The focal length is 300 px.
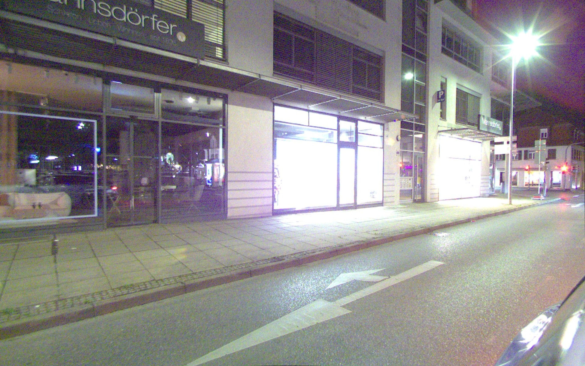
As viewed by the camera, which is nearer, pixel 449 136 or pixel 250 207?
pixel 250 207

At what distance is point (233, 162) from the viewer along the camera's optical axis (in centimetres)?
881

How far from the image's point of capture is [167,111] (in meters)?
10.7

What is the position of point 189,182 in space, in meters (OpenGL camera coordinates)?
(-3.68, -0.10, -11.16)

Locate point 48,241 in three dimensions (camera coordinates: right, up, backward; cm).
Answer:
(-448, -111, -565)

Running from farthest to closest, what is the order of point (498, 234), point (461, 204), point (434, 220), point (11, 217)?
point (461, 204)
point (434, 220)
point (498, 234)
point (11, 217)

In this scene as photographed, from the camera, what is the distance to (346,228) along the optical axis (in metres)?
7.85

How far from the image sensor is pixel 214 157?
11554 mm

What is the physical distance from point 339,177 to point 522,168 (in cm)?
4609

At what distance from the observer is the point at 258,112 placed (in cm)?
931

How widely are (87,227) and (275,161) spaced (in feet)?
18.6

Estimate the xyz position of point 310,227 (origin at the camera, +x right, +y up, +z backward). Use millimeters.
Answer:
(581, -1206, -7863)

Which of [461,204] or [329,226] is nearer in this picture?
[329,226]

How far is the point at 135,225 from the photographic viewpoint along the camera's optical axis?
23.6 ft

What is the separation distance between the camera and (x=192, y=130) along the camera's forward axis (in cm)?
1307

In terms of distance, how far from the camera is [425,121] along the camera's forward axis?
52.5 ft

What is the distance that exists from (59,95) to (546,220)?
53.8 ft

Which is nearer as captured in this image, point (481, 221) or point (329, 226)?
point (329, 226)

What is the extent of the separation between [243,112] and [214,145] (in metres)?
3.03

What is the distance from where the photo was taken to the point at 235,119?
347 inches

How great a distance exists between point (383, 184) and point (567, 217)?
6.68 meters

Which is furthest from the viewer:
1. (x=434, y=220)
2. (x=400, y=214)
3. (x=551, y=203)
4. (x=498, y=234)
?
(x=551, y=203)

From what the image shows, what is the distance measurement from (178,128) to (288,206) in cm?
595
